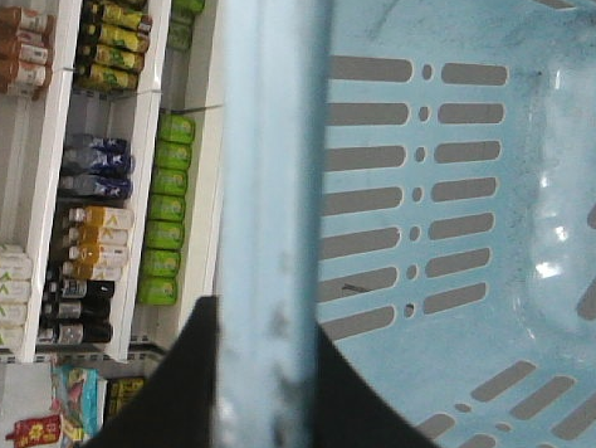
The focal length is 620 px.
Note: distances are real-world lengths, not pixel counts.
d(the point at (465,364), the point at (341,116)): 14.0 cm
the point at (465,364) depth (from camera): 30.8 cm
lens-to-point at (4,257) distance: 171.5 cm
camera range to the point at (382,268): 29.2 cm
